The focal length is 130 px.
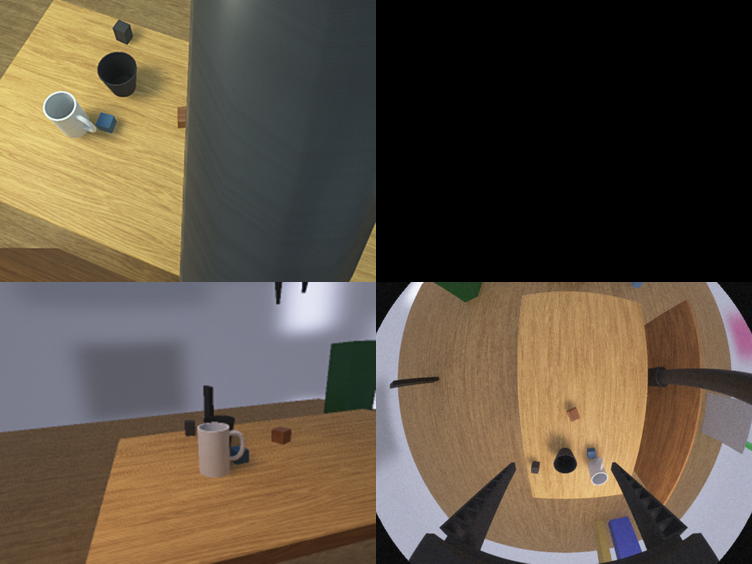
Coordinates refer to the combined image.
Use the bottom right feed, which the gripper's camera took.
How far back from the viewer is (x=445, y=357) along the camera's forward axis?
1188 mm

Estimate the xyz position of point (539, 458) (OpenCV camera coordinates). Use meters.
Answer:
(-0.108, 0.154, 0.540)

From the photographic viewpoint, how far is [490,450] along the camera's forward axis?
1.581 meters

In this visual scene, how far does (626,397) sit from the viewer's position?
0.464 metres

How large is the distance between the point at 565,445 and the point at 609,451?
198 millimetres

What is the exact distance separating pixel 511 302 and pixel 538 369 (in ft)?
5.098

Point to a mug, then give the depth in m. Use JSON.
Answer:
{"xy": [596, 469], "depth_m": 0.464}

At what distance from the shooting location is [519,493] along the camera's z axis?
1799mm

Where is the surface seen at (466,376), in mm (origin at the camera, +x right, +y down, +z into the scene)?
(-1295, -618, 1292)

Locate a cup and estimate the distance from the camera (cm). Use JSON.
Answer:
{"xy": [565, 461], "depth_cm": 52.7}

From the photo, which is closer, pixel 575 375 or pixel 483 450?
pixel 575 375

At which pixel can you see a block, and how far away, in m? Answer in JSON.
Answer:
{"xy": [591, 453], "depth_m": 0.495}

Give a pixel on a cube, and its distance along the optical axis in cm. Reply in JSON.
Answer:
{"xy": [573, 414], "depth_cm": 44.7}

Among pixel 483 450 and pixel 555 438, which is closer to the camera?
pixel 555 438

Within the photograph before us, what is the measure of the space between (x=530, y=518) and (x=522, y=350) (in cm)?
270.9

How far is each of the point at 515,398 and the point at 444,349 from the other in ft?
5.248

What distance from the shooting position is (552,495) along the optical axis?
60.5 cm

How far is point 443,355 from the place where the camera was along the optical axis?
3.850 ft

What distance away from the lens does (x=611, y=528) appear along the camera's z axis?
187.6 centimetres

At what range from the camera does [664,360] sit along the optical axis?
0.466 m

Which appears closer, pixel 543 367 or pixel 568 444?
pixel 543 367
